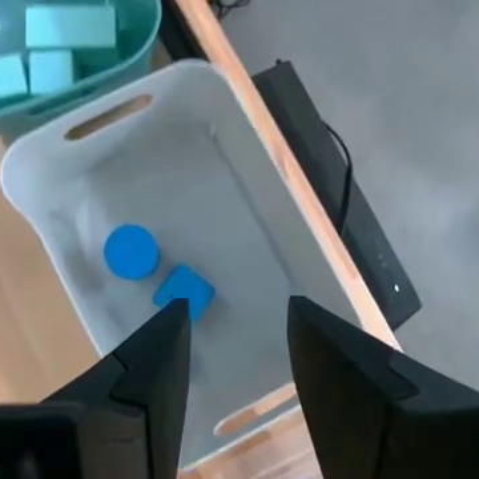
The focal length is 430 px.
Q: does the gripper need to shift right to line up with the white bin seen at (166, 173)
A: Nope.
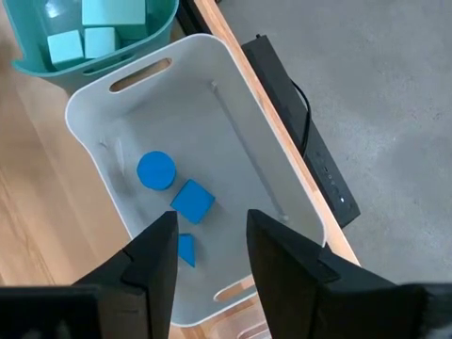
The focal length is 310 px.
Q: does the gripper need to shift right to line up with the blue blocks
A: Nope.
